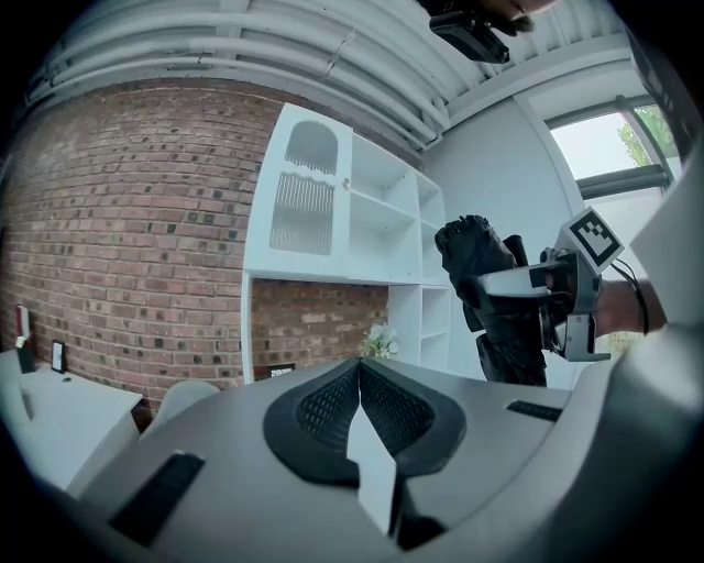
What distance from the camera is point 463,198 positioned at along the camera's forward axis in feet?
3.657

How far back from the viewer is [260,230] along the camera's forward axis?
390mm

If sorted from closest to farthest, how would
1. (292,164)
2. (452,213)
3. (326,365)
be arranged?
(326,365) → (292,164) → (452,213)

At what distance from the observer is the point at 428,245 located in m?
1.011

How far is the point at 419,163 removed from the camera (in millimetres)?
1425

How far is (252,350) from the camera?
614 mm

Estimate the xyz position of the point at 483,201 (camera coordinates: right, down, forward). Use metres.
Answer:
(0.950, -0.570, 0.980)

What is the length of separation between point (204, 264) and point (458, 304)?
1.275 meters

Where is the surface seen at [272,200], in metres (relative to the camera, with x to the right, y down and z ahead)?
(-0.228, -0.217, 0.408)

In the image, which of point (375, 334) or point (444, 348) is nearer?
point (375, 334)

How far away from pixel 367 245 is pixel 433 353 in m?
0.765

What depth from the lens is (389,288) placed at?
3.028 ft

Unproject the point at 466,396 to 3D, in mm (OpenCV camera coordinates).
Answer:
(48, 51, 55)

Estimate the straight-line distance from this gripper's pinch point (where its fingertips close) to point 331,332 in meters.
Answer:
0.755

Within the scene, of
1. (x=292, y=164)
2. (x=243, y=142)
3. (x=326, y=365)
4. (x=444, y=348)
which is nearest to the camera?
(x=326, y=365)

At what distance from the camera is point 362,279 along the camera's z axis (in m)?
0.580

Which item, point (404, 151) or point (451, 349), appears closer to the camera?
point (451, 349)

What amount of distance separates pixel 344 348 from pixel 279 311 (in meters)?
0.394

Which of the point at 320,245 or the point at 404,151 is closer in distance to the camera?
the point at 320,245

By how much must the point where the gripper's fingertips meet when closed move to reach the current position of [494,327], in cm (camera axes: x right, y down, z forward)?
(14.5, 0.0, 3.7)

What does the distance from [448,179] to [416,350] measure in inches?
55.59

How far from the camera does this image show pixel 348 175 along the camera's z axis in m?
0.543

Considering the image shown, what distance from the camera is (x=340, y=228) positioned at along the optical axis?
0.515m

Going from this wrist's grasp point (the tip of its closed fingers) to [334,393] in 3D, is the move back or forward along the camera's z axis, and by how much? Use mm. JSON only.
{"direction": "back", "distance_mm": 32}

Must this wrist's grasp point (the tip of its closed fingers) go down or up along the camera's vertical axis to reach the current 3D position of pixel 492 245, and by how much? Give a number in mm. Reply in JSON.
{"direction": "up", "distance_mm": 93}

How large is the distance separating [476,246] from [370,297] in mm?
807

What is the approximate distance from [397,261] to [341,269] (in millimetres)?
449
